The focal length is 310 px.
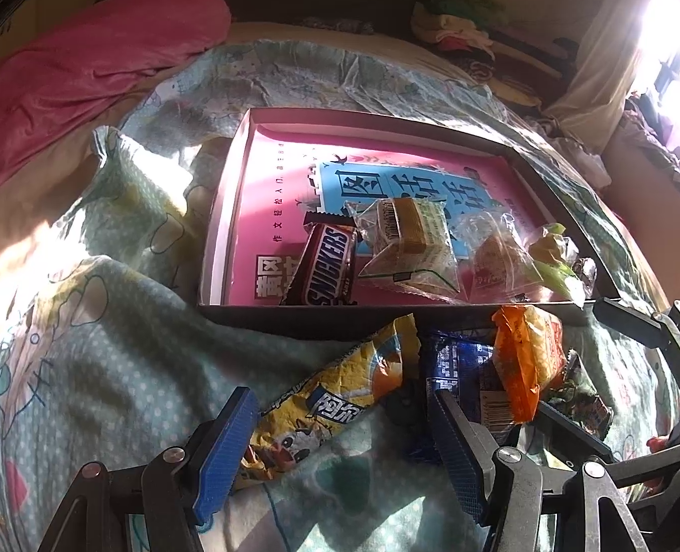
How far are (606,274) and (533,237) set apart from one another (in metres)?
0.08

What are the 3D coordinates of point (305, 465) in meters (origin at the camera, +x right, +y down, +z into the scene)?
(-0.015, 0.081, 0.115)

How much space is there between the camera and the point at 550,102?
1276 mm

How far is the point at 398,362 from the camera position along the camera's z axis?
0.431ft

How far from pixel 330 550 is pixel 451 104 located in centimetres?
66.9

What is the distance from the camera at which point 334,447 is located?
0.12 meters

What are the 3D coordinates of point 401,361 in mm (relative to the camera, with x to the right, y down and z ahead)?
(27, 38, 133)

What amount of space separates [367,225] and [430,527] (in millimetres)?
161

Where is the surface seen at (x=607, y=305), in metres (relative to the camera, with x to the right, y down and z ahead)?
(0.171, 0.013, 0.143)

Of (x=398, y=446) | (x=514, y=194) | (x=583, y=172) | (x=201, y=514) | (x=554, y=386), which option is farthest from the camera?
(x=583, y=172)

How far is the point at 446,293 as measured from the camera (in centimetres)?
14.7

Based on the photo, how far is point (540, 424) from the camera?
5.63 inches

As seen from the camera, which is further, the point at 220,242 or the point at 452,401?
the point at 220,242

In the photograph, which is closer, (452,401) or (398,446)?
(452,401)

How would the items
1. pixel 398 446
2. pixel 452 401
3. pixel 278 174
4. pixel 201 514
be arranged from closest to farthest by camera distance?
pixel 201 514 → pixel 452 401 → pixel 398 446 → pixel 278 174

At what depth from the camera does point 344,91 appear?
1.319ft

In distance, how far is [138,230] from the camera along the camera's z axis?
185 mm

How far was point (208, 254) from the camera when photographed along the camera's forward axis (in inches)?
5.60

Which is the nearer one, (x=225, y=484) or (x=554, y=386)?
(x=225, y=484)

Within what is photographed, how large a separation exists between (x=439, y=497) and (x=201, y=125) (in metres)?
0.37

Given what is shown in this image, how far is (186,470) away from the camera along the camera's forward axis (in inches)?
2.48

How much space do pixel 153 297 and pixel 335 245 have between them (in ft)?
0.33

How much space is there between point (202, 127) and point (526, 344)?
1.086 ft
